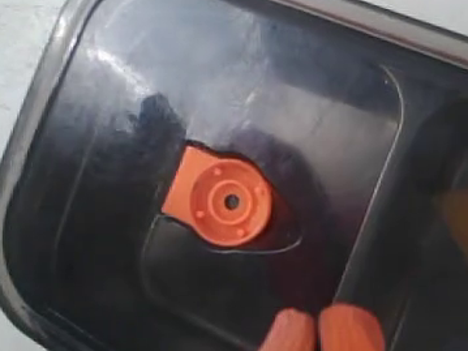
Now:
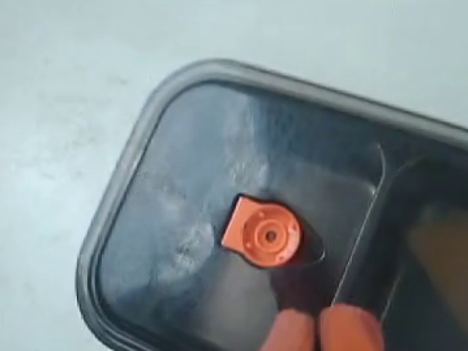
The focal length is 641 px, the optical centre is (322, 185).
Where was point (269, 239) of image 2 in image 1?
[229, 206]
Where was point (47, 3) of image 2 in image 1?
out of view
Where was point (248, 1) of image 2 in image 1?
out of view
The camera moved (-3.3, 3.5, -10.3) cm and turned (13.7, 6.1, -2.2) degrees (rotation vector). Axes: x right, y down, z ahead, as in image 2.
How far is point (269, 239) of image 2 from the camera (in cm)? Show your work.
In image 1: (229, 206)
Lens distortion: small
With the camera's turn undone = (229, 206) rotated by (-13.7, -6.1, 2.2) degrees = (149, 361)
Shift in y = 361 - 239 = 122 px
Pixels from centre = 361 - 185 = 176 px
Depth = (focal length * move down - pixels from centre * move ahead) / shift = (641 * 3.5 - 176 * (-10.3)) / 122 = (2243.5 - (-1812.8)) / 122 = 4056.3 / 122 = 33.2 cm
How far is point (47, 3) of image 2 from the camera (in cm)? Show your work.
In image 1: out of view, so can't triangulate
Estimated depth ≈ 48.9 cm
